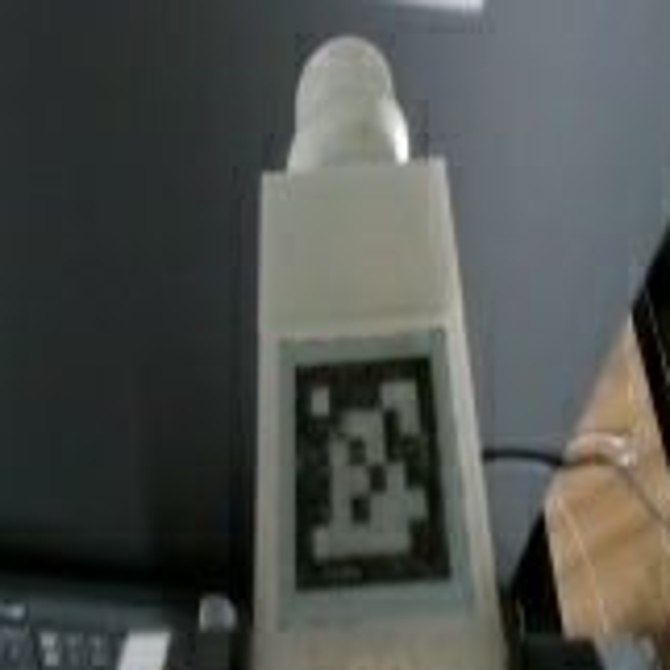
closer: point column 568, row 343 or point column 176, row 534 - Point column 568, row 343.
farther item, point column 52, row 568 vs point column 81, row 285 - Point column 52, row 568.
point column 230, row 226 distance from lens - 33.6 cm.
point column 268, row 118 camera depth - 31.0 cm.
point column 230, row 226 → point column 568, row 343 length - 19.3 cm.
